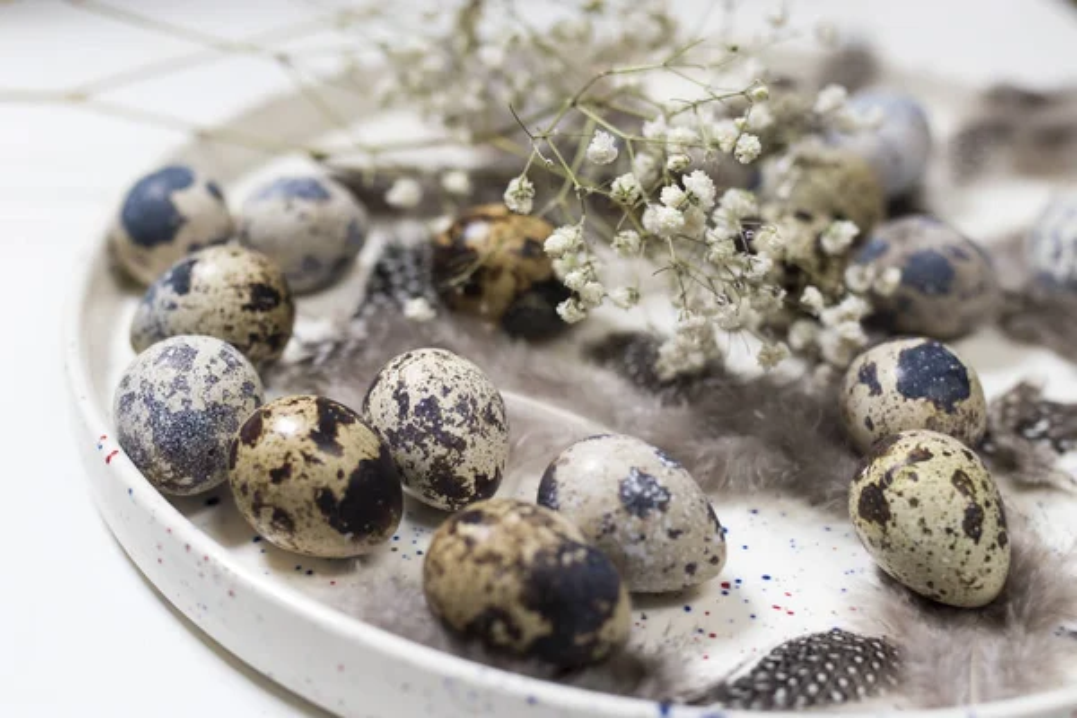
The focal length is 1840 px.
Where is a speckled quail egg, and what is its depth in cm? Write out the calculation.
Location: (525, 584)
Endpoints: (431, 541), (627, 630)
Size in the image = sqrt((627 - 431)**2 + (630 - 541)**2) = 215 px
Actual size ~ 3.2 cm
Depth = focal length * actual size / size in the image = 1840 * 3.2 / 215 = 27.4 cm
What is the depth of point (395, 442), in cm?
30.8
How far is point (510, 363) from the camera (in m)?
0.358
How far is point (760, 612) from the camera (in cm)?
30.4
